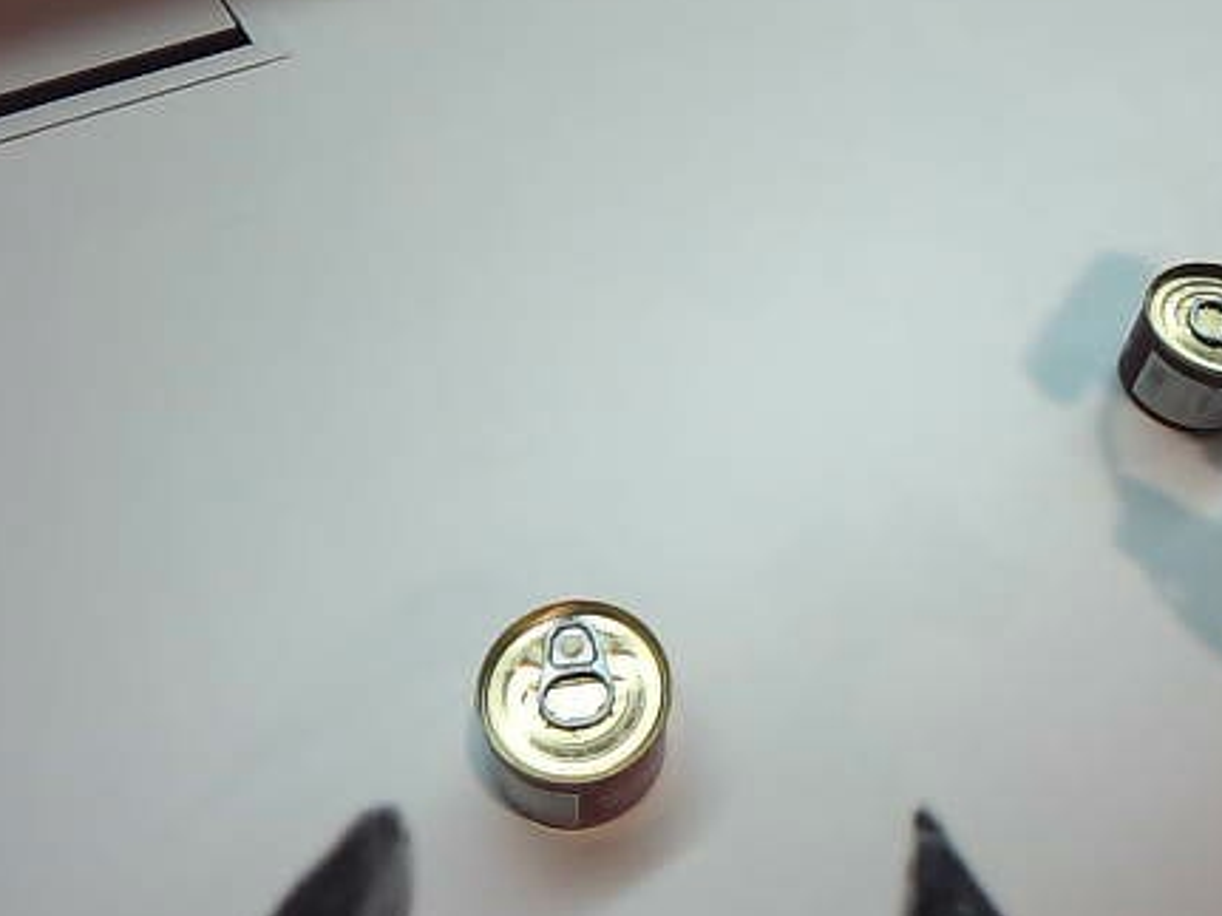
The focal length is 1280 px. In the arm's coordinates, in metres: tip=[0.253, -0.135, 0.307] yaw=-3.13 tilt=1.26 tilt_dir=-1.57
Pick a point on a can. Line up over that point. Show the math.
Can: pixel (576, 716)
Spot straight below the gripper: below the picture
Error right in the picture ≈ -0.035 m
Error up in the picture ≈ 0.130 m
Picture right, in the arm's axes = (cos(yaw), sin(yaw)) = (cos(-3.13), sin(-3.13)) = (-1.000, -0.012)
Picture up, in the arm's axes = (-sin(yaw), cos(yaw)) = (0.012, -1.000)
Move = error right × picture right + error up × picture up = -0.035 × (-1.000, -0.012) + 0.130 × (0.012, -1.000) = (0.037, -0.130) m
Target = tip + move = (0.253, -0.135) + (0.037, -0.130) = (0.290, -0.265) m
Distance to move = √(0.037² + (-0.130)²) = 0.135 m
Lined up before moving (within 0.02 m)? 0.135 ≥ 0.02, so no
